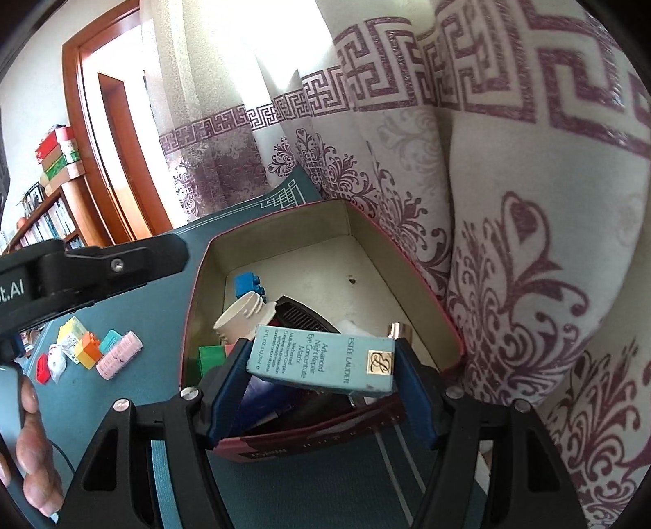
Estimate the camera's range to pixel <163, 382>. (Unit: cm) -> 19.9 centimeters
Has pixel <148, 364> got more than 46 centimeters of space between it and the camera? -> no
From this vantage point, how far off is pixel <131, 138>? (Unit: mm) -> 1608 millimeters
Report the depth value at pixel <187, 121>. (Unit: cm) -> 40.2 centimeters
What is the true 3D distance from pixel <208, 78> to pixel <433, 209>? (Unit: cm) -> 51.9 centimeters
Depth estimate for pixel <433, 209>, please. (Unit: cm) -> 12.5 centimeters
